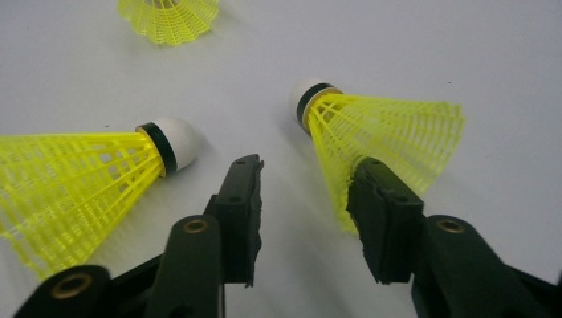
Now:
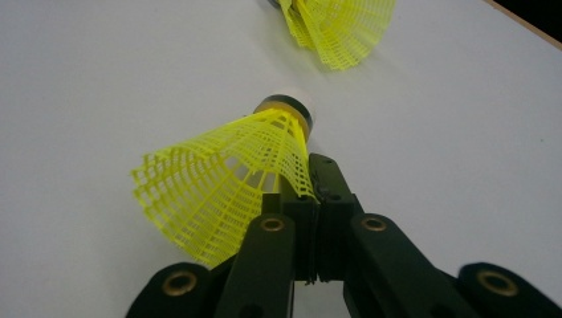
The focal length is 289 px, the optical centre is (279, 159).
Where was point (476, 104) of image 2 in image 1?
[376, 54]
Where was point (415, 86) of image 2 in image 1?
[305, 50]
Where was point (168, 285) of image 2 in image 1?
on the gripper
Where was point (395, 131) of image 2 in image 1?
[269, 108]
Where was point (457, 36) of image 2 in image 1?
out of view
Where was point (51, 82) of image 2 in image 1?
out of view
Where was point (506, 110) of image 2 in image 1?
[413, 55]
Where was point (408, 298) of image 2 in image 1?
on the gripper
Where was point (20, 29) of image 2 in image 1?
out of view
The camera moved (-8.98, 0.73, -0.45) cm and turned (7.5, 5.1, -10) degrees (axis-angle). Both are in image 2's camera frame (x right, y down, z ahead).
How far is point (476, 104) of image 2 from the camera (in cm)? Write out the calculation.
In image 1: (376, 54)
Lens distortion: small
Without the rotation = (376, 54) rotated by (-7.5, -5.1, 10) degrees = (358, 112)
Parallax in x = 358 - 476 = -118 px
Pixels from centre = 358 - 279 = 79 px
Depth = (focal length · move right - pixels from centre · move ahead) / parallax = (289 · (-8.98) - 79 · (-0.45)) / (-118) = (-2595.22 - (-35.55)) / (-118) = -2559.67 / (-118) = 21.7 cm
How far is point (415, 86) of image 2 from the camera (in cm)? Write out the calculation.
In image 1: (305, 50)
Lens distortion: small
Without the rotation = (305, 50) rotated by (-7.5, -5.1, 10) degrees = (293, 95)
Parallax in x = 293 - 415 = -122 px
Pixels from centre = 293 - 279 = 14 px
Depth = (focal length · move right - pixels from centre · move ahead) / parallax = (289 · (-8.98) - 14 · (-0.45)) / (-122) = (-2595.22 - (-6.3)) / (-122) = -2588.92 / (-122) = 21.2 cm
